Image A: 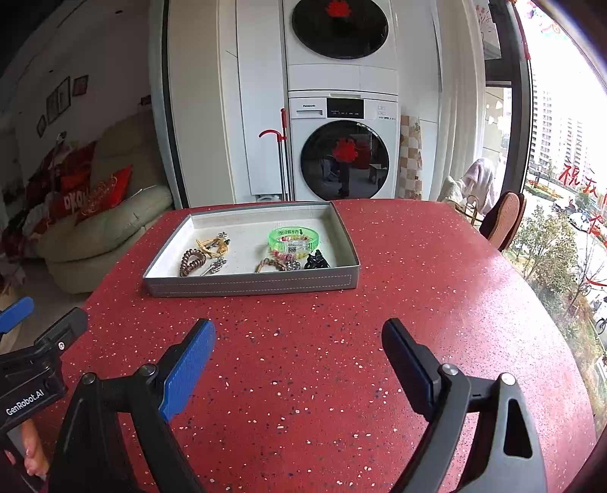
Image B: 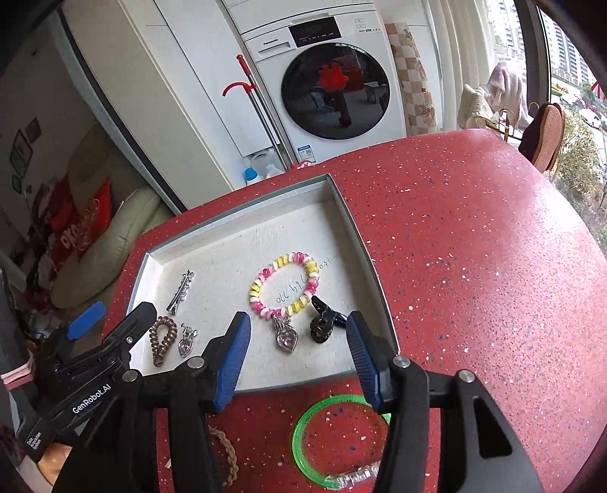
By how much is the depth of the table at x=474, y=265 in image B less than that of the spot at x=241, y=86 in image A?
80.4 centimetres
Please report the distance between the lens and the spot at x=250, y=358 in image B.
18.7 centimetres
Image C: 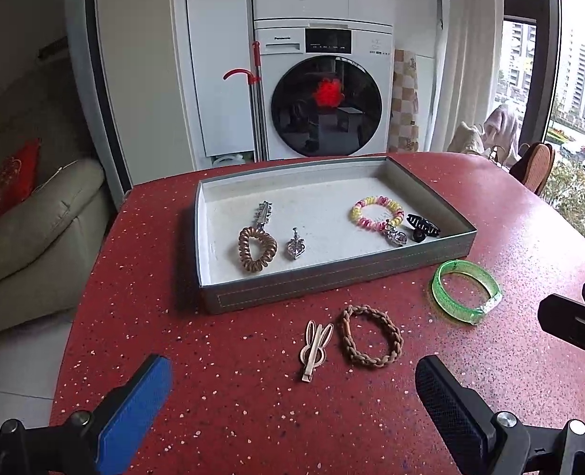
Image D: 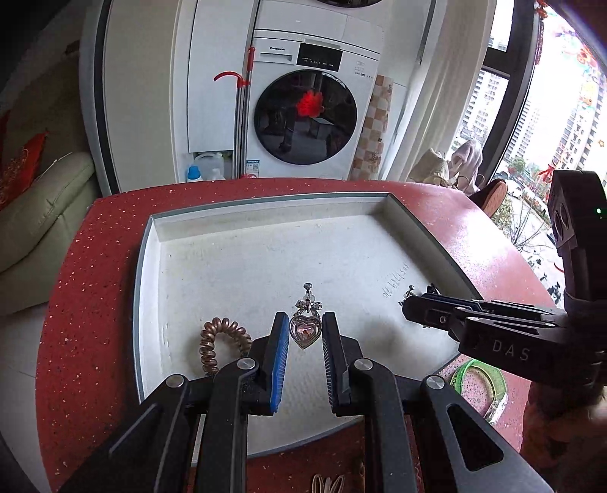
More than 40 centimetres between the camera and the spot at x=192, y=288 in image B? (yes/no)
No
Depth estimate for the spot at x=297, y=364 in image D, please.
15.3 centimetres
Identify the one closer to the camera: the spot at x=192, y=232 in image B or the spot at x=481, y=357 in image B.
The spot at x=481, y=357 in image B
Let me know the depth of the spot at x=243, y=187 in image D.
30.7 centimetres
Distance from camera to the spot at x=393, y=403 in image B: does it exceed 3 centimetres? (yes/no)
Yes
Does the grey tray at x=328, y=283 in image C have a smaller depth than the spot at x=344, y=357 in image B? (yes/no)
No
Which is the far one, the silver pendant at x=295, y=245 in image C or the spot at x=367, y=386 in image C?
The silver pendant at x=295, y=245 in image C
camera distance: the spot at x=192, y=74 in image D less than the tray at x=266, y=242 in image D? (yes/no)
No
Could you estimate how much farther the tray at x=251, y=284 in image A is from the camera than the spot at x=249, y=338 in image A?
4.2 centimetres
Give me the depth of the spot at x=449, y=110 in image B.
72.7 centimetres
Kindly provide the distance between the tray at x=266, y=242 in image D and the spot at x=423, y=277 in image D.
17.3 centimetres
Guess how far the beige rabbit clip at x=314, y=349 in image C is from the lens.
20.8 centimetres
